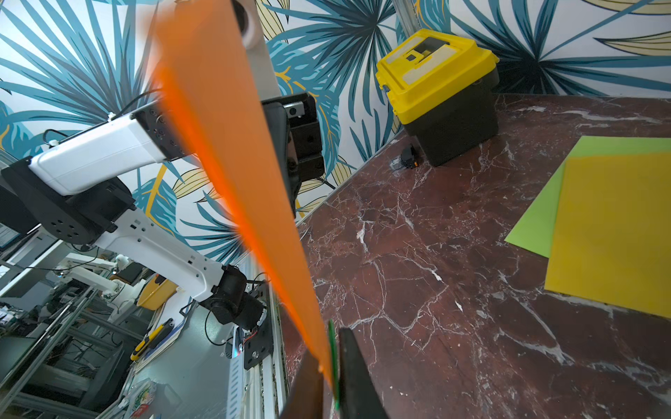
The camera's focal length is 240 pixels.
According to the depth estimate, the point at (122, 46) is 53.7 cm from the camera.
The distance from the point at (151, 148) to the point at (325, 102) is 53.5 cm.
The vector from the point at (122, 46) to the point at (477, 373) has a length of 87.0 cm.
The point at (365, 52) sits 69.2 cm from the camera.
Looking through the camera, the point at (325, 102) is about 71.4 cm away.
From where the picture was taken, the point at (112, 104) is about 57.4 cm away.
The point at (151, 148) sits 27.2 cm from the camera.
